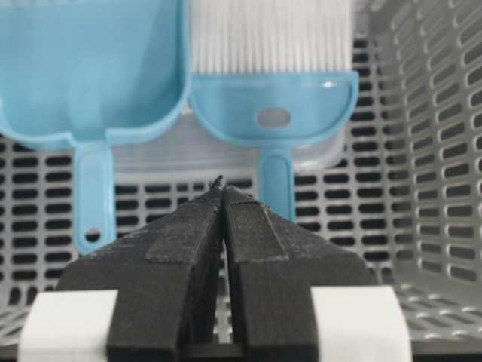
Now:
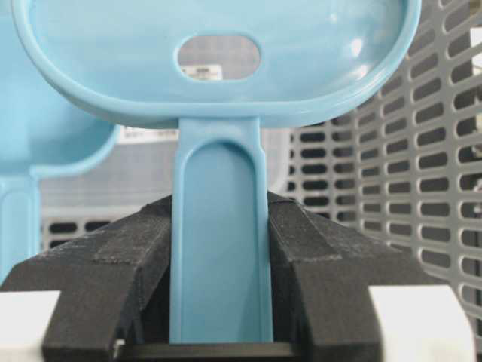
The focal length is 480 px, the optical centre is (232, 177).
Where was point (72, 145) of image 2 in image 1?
[141, 115]
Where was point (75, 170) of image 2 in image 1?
[147, 133]
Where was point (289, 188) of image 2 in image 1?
[343, 167]
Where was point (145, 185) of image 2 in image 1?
[209, 153]
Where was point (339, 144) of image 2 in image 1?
[391, 123]
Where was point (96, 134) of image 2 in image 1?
[164, 104]
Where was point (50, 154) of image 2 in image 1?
[121, 123]
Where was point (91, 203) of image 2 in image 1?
[158, 171]
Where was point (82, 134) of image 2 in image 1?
[150, 105]
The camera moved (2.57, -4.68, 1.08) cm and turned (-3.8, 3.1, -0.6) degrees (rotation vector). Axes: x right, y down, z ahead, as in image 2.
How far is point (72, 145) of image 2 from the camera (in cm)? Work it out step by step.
Same point in image 1: (141, 115)
Lens distortion: small
Corrected for the turn = (141, 115) rotated by (3.8, -3.1, 0.6) degrees = (113, 80)
Disparity in y = 80 − 145 = -65 px
Pixels from centre = 80 − 177 = -97 px
Depth = (focal length × move down − pixels from centre × move ahead) / disparity = (480 × (-4.68) − (-97) × 1.08) / (-65) = (-2246.4 − (-104.76)) / (-65) = -2141.64 / (-65) = 32.9 cm
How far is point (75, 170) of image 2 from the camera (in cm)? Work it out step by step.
Same point in image 1: (147, 133)
Lens distortion: small
Corrected for the turn = (147, 133) rotated by (3.8, -3.1, 0.6) degrees = (120, 99)
Disparity in y = 99 − 170 = -71 px
Pixels from centre = 99 − 177 = -78 px
Depth = (focal length × move down − pixels from centre × move ahead) / disparity = (480 × (-4.68) − (-78) × 1.08) / (-71) = (-2246.4 − (-84.24)) / (-71) = -2162.16 / (-71) = 30.5 cm
